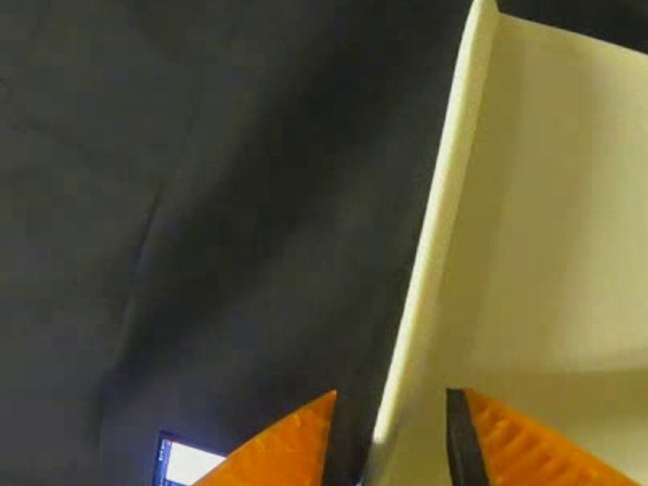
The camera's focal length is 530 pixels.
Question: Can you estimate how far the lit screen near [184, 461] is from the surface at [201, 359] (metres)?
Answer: 0.200

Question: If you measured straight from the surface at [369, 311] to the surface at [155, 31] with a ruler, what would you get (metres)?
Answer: 0.624

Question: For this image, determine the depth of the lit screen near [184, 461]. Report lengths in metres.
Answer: 0.767

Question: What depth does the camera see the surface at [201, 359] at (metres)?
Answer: 0.847

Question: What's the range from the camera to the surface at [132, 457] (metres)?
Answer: 0.907

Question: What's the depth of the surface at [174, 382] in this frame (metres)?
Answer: 0.862

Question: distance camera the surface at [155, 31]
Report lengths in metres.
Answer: 0.782

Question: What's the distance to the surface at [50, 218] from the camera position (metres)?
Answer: 0.847

